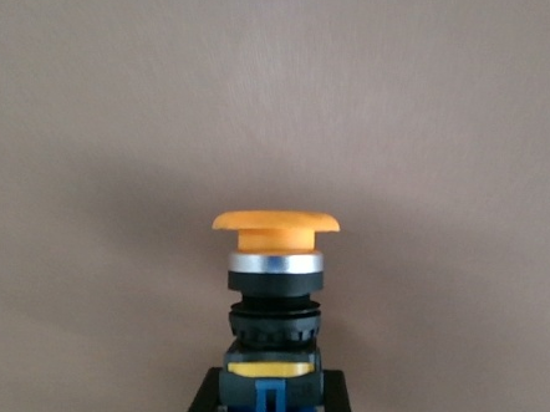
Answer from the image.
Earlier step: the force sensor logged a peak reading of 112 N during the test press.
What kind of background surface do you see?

It is a plain, greyish-brown surface with soft shadows.

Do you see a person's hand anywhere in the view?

No, there is no hand in view.

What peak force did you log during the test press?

The peak force logged during the test press was 112 N.

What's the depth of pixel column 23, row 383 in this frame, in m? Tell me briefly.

Roughly 0.230 m from the viewpoint.

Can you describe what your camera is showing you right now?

I see a device with an orange mushroom-shaped top, a silver ring and a black body, standing upright at the bottom of the view. Lower down it has a yellow part and a blue part. Behind it is a plain greyish-brown surface with soft shadows on it.

